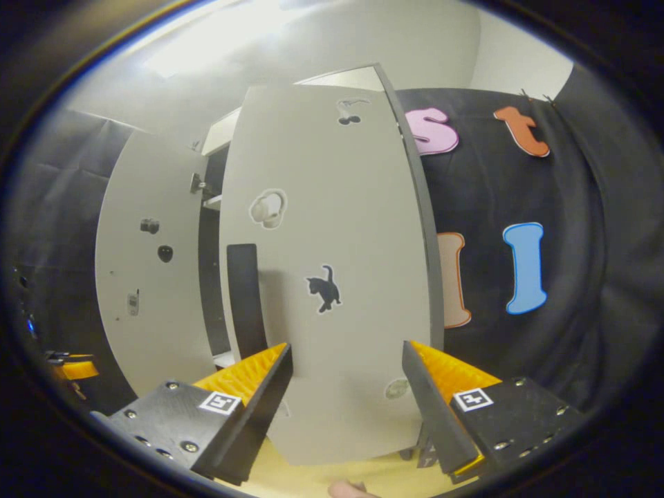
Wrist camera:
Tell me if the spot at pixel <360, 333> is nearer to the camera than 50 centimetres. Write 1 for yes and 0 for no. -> 1
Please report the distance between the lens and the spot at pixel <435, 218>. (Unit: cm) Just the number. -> 61.7
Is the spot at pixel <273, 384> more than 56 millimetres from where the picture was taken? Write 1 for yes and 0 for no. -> 1
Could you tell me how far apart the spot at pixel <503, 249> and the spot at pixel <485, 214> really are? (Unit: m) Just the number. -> 0.135
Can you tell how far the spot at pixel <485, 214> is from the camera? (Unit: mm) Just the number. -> 556
